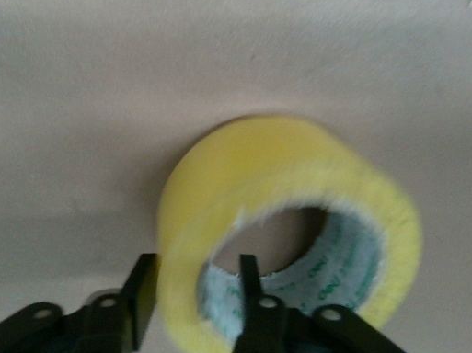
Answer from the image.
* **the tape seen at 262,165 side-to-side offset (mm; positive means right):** 26
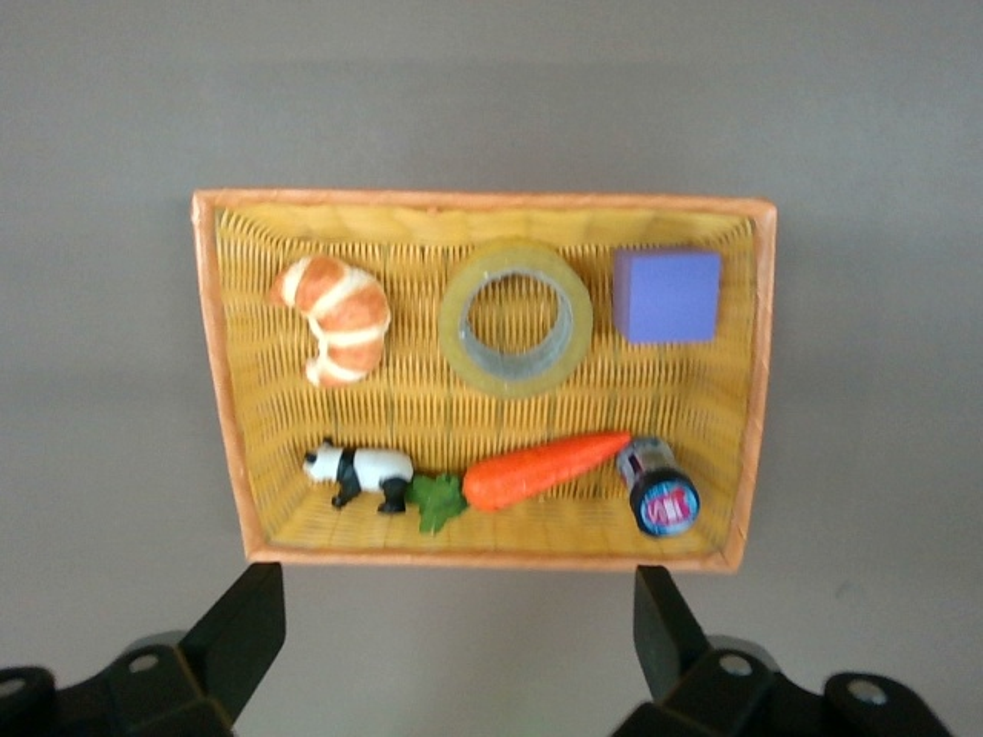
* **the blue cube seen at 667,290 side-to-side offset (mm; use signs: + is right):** 126
